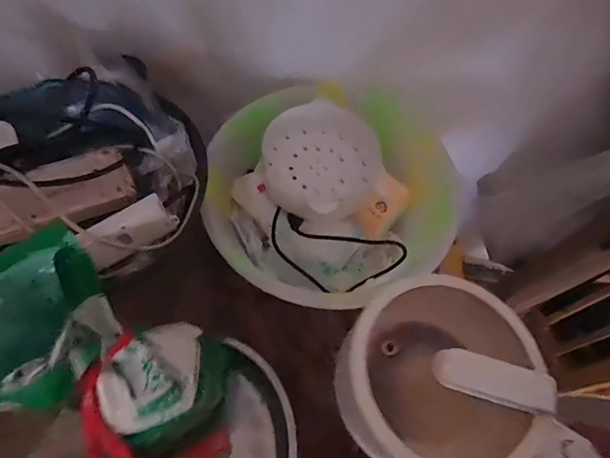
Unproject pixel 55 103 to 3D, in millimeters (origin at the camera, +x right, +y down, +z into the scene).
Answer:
(-388, -195, 627)

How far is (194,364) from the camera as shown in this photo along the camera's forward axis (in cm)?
44.9

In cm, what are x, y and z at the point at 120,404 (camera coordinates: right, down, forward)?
(-17.8, 17.0, 39.1)

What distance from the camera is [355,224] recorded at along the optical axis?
0.68m

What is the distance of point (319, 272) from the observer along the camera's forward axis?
2.169 ft

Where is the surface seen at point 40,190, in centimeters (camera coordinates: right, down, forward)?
(-34.1, -5.0, 52.2)

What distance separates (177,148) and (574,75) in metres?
0.75

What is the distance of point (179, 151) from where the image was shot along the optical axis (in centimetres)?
61.8

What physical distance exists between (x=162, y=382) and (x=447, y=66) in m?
1.01

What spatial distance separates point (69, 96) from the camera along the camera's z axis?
25.01 inches

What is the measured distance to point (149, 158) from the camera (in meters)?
0.63

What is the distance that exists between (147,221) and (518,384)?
0.47 meters

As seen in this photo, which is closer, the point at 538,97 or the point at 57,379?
the point at 57,379

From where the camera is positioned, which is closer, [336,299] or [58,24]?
[336,299]

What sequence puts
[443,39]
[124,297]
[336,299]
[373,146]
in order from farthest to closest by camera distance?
1. [443,39]
2. [373,146]
3. [124,297]
4. [336,299]

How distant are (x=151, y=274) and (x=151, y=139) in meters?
0.21

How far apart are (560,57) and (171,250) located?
817mm

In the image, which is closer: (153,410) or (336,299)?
(153,410)

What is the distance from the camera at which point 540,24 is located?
790 mm

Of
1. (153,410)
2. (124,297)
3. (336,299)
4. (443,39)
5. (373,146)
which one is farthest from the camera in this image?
(443,39)

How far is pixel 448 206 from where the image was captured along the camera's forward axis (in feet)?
2.25

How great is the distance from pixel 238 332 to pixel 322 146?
1.168ft

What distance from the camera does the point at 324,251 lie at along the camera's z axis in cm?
66.3
